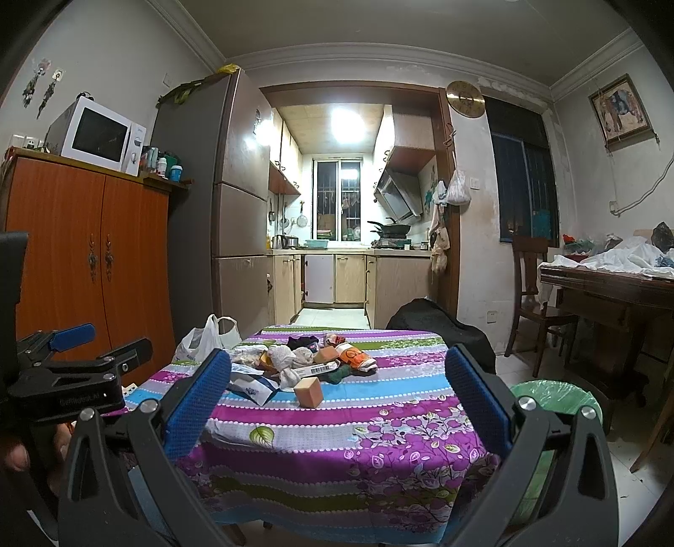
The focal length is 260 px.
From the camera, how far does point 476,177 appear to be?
1.593 m

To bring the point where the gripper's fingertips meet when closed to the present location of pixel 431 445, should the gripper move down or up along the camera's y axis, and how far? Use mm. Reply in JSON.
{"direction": "down", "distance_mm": 195}

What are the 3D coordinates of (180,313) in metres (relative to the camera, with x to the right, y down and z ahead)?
(-0.778, 0.172, 1.084)

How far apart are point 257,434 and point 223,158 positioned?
113.2cm

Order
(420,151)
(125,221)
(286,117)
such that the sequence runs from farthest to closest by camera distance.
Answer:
1. (286,117)
2. (420,151)
3. (125,221)

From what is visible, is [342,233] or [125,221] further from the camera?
[342,233]

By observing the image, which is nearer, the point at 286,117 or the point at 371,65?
the point at 371,65

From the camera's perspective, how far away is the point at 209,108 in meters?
1.005

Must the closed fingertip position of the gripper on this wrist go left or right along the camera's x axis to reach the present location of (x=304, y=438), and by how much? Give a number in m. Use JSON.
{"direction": "left", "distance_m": 0.052}

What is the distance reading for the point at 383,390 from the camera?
0.453 meters

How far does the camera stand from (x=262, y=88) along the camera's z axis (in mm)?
1594

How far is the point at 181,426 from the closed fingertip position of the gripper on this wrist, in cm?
8.6

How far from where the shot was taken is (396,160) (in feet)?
7.188

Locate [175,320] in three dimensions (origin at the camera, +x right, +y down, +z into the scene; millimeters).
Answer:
(-815, 210, 1085)

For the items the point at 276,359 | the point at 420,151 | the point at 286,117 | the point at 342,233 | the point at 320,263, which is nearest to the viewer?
the point at 276,359

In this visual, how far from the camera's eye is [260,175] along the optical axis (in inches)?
56.14

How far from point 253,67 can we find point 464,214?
2109 mm

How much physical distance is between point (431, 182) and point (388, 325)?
1.344 metres

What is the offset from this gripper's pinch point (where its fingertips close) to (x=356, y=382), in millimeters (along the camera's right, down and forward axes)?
(32, 172, 360)

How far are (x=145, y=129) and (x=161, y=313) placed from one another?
0.835 meters

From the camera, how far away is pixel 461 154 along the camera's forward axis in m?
1.578

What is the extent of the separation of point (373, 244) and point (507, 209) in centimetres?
144.7

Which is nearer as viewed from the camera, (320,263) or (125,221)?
(125,221)

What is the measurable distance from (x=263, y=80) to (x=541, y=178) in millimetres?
2542

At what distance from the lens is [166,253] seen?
990mm

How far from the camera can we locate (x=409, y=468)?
0.258 m

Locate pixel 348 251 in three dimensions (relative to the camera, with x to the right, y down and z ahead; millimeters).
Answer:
(107, -361, 3438)
